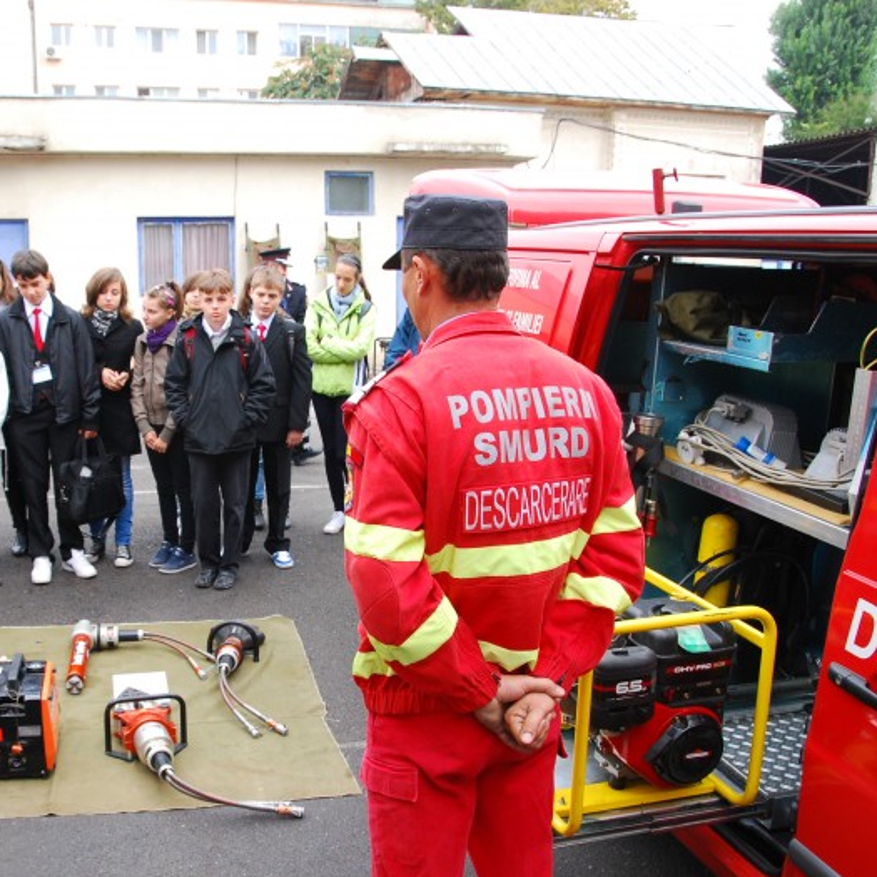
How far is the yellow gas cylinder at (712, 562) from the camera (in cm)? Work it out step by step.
Edge pixels: (722, 513), (711, 603)
Actual size ~ 35.6 cm
Size in pixels = sqrt((722 - 711)**2 + (603 - 513)**2) = 91 px
Focal length ~ 1050 px
Depth = focal length * actual size / size in pixels = 1050 * 35.6 / 91 = 410.8 cm
